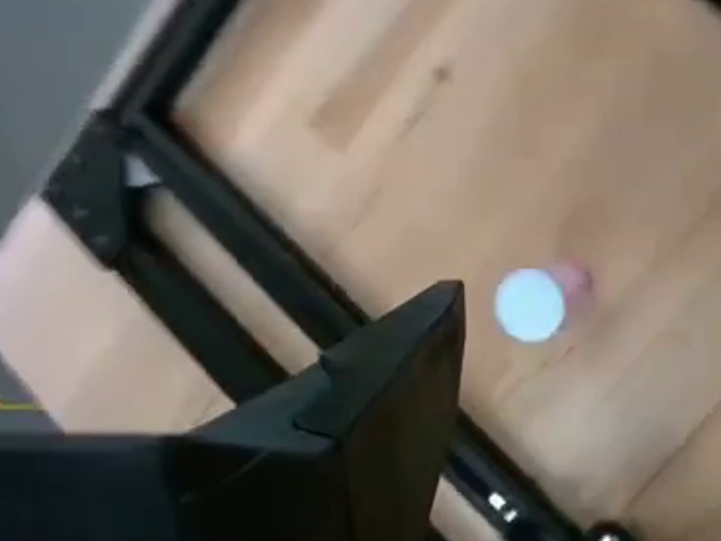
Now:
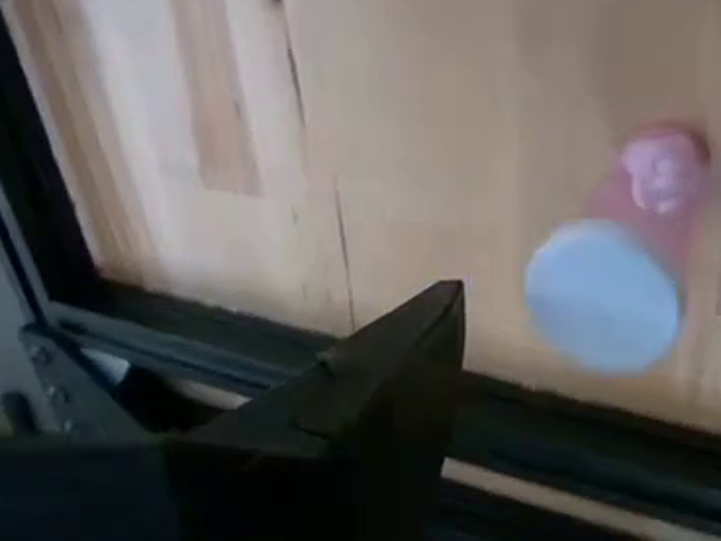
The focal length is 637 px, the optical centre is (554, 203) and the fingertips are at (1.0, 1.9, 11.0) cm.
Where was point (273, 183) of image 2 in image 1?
[354, 153]
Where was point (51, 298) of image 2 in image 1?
[141, 109]
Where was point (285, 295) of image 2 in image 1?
[298, 214]
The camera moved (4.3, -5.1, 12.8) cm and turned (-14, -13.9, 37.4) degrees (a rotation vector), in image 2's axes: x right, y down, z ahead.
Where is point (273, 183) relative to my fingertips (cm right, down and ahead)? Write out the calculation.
Match in image 1: (354, 153)
Lens distortion: small
With the camera's turn undone = (354, 153) rotated by (14, 13.9, -37.4) degrees = (464, 91)
Disparity in x = 464 − 273 = 191 px
Pixels from centre = 464 − 554 = -90 px
Depth = (focal length × move right − pixels from centre × move ahead) / disparity = (637 × 4.3 − (-90) × 12.8) / 191 = (2739.1 − (-1152)) / 191 = 3891.1 / 191 = 20.4 cm
Right of the camera = (x − centre x) × depth / focal length = (273 − 554) × 20.4 / 637 = -9.0 cm
Down from the camera = (y − centre y) × depth / focal length = (183 − 203) × 20.4 / 637 = -0.6 cm
Offset = (right, down, depth) − fingertips = (-9.0, -0.6, 20.4) − (1.0, 1.9, 11.0) = (-10.0, -2.5, 9.4) cm
Between the fingers? no
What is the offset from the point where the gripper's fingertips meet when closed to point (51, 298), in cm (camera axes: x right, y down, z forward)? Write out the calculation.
Match in image 1: (141, 109)
Lens distortion: small
With the camera's turn undone = (141, 109) rotated by (14, 13.9, -37.4) degrees = (300, 178)
Disparity in x = 300 − 51 = 249 px
Pixels from centre = 300 − 554 = -254 px
Depth = (focal length × move right − pixels from centre × move ahead) / disparity = (637 × 4.3 − (-254) × 12.8) / 249 = (2739.1 − (-3251.2)) / 249 = 5990.3 / 249 = 24.1 cm
Right of the camera ≈ -19.3 cm
Down from the camera ≈ 3.7 cm
Offset = (right, down, depth) − fingertips = (-19.3, 3.7, 24.1) − (1.0, 1.9, 11.0) = (-20.3, 1.8, 13.1) cm
Between the fingers? no
